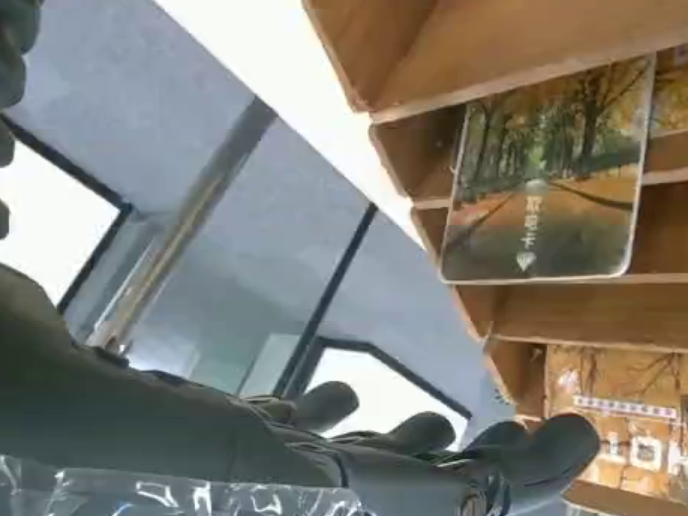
1. Compute the depth of the autumn-picture card at <636, 416> in camera coordinates.
[A] 0.082 meters [B] 0.039 meters [C] 0.057 meters [D] 0.119 meters
D
2. what is distance of the surface at <603, 438> to the camera
[A] 0.062 meters [B] 0.126 meters [C] 0.517 meters [D] 0.255 meters
B
3. Camera-to-surface at <643, 339> range?
[A] 0.199 meters [B] 0.111 meters
B
4. I want to know how far the surface at <604, 468> is from the camera.
[A] 0.125 meters [B] 0.027 meters [C] 0.058 meters [D] 0.012 meters
A
5. Where along the depth axis is the surface at <531, 297>, counting from the camera?
[A] 0.461 meters [B] 0.139 meters [C] 0.076 meters [D] 0.253 meters
B
6. Which one is more in the foreground, the surface at <676, 224> or the surface at <354, 42>?
[A] the surface at <676, 224> [B] the surface at <354, 42>
A
7. How far does the surface at <621, 297> lie from the point of view of this shot?
[A] 0.067 meters [B] 0.217 meters [C] 0.120 meters [D] 0.391 meters
C
